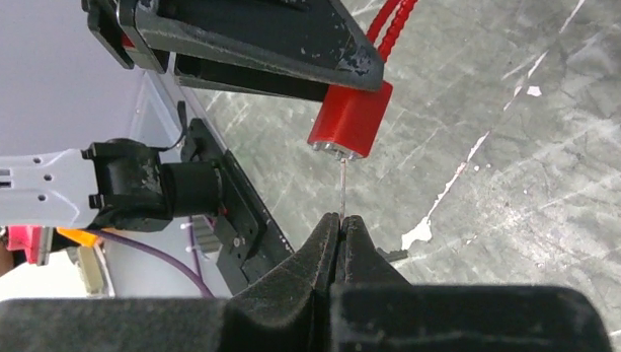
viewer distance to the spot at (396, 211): 33.7 cm
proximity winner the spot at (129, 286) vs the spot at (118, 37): The spot at (118, 37)
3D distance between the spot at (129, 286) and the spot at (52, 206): 46.7 cm
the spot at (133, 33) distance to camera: 13.9 cm
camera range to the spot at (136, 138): 77.0 cm
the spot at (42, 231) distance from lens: 138.1 cm
